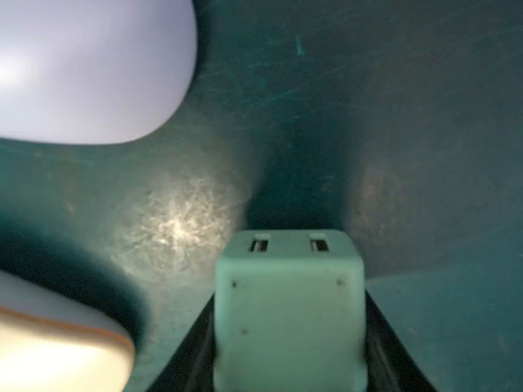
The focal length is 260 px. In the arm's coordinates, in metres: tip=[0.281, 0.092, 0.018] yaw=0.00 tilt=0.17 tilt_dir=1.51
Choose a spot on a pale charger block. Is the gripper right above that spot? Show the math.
Pale charger block: at (289, 326)
Where the gripper would land: (285, 310)
Error right in the picture ≈ 0.001 m
Error up in the picture ≈ 0.015 m, ignoring height (the point only appears below the landing spot because of the viewpoint)
Picture right, in the arm's axes = (cos(yaw), sin(yaw)) = (cos(0.00), sin(0.00)) = (1.000, 0.000)
Picture up, in the arm's axes = (-sin(yaw), cos(yaw)) = (0.000, 1.000)
Move = error right × picture right + error up × picture up = 0.001 × (1.000, 0.000) + 0.015 × (0.000, 1.000) = (0.001, 0.015) m
Goal = tip + move = (0.281, 0.092) + (0.001, 0.015) = (0.282, 0.107) m
Length of the move = √(0.001² + 0.015²) = 0.015 m
Lined up (within 0.02 m)? 0.015 < 0.02, so yes
